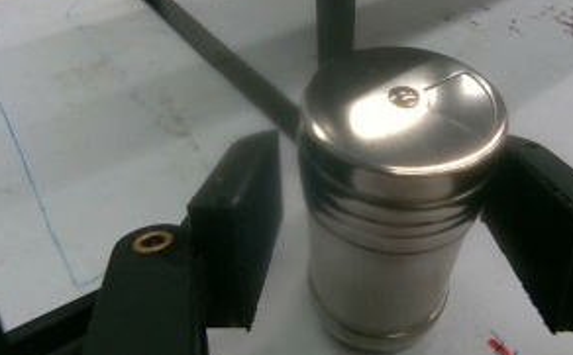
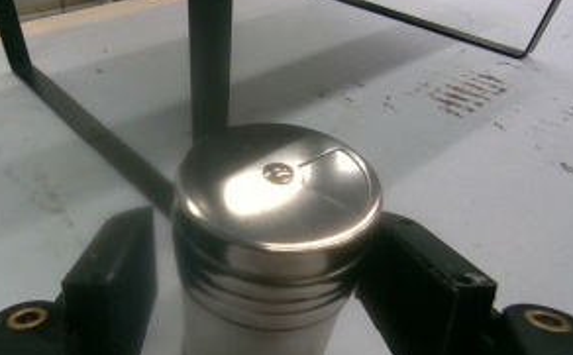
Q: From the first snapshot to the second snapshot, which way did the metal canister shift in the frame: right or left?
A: left
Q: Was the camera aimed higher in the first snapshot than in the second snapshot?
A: no
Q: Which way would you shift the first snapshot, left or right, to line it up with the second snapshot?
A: left
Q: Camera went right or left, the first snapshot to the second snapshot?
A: right
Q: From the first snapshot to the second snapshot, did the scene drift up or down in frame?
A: down
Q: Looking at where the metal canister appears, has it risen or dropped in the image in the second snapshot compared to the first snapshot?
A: dropped
